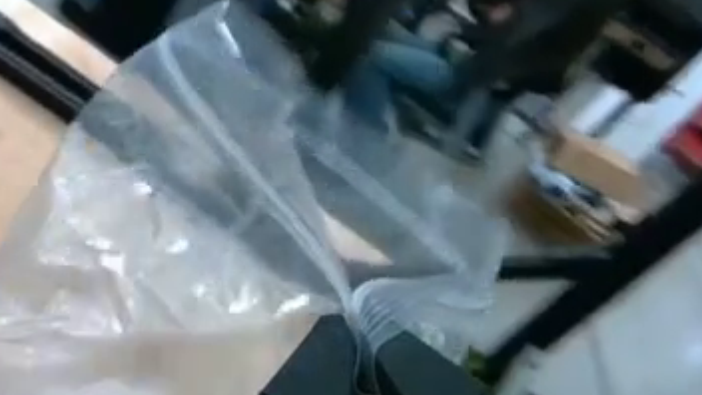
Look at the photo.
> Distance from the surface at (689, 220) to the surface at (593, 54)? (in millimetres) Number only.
424
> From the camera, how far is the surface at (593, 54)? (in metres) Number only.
0.282
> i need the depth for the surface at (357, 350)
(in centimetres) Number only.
8.8
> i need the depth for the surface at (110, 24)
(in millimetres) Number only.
2478
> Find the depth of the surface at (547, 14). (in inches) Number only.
10.6
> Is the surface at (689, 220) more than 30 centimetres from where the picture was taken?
Yes.
